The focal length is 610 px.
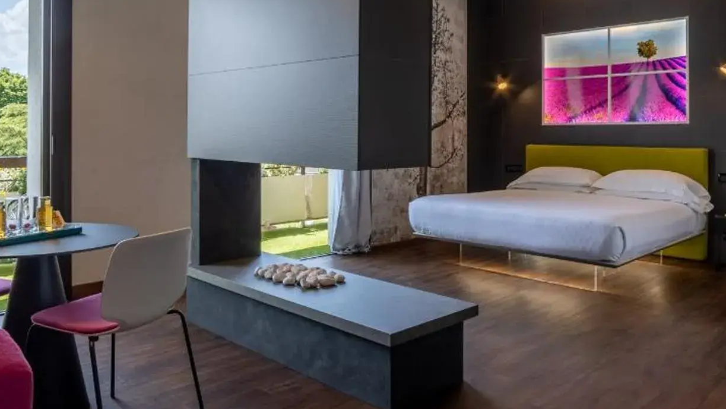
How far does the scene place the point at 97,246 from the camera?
7.84 feet

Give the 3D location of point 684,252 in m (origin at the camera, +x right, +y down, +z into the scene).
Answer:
(2.83, 0.39, 5.44)

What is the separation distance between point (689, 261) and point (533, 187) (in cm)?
148

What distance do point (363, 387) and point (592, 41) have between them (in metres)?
4.77

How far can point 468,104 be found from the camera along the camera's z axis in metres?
7.02

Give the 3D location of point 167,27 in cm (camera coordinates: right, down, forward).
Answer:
(-147, -135, 447)

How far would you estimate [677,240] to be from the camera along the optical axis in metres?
4.80

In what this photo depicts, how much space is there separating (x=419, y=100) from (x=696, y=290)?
9.69 ft

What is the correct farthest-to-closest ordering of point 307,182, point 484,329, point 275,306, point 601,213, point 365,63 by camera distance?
1. point 307,182
2. point 601,213
3. point 484,329
4. point 275,306
5. point 365,63

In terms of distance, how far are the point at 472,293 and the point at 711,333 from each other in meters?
1.49

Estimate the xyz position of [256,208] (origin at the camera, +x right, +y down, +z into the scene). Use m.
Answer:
(-0.67, 0.01, 3.86)

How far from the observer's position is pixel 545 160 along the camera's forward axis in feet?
20.9

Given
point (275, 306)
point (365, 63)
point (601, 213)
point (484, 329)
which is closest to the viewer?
point (365, 63)

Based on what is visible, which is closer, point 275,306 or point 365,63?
point 365,63

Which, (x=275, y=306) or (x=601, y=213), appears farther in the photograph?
(x=601, y=213)

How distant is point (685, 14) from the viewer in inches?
211

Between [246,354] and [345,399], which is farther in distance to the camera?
[246,354]

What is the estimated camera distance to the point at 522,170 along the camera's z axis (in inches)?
262

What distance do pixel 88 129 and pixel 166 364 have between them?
191 cm

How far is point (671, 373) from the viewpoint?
302cm

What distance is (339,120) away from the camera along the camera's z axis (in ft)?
8.73

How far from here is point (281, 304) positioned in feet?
9.79

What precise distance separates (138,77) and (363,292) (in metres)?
2.52
